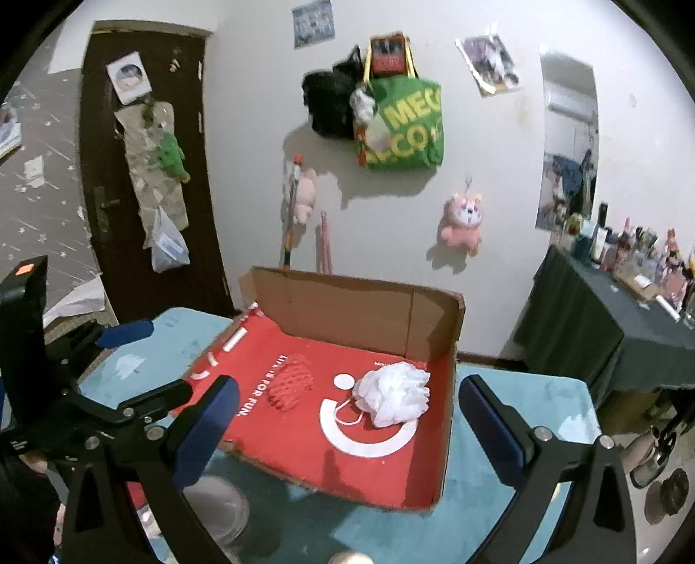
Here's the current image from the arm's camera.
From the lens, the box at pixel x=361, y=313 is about 42.3 centimetres away.
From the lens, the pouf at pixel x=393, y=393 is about 31.1 centimetres away.
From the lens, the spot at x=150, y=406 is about 11.5 centimetres away.
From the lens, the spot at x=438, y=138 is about 80.4 centimetres away.
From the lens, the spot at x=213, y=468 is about 26.4 centimetres away.
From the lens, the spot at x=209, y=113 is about 109.9 centimetres away.
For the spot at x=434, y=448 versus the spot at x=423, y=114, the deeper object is the spot at x=423, y=114.
